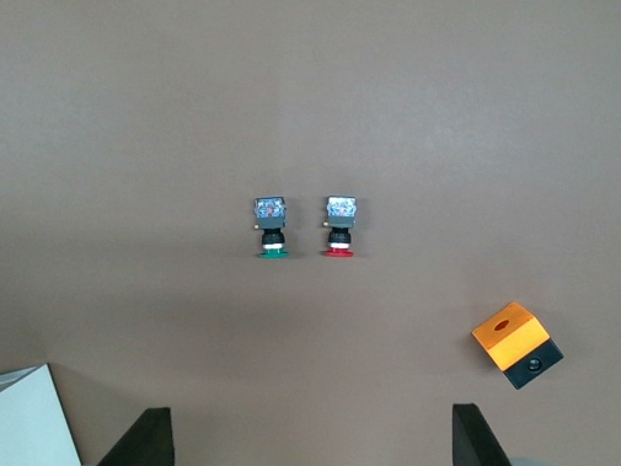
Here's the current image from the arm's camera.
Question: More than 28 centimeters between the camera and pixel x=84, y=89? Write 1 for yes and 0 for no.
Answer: 1

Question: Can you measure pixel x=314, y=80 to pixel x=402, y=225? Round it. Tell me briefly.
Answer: About 22 centimeters.

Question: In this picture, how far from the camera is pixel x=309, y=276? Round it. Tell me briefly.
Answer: It's roughly 64 centimeters from the lens.

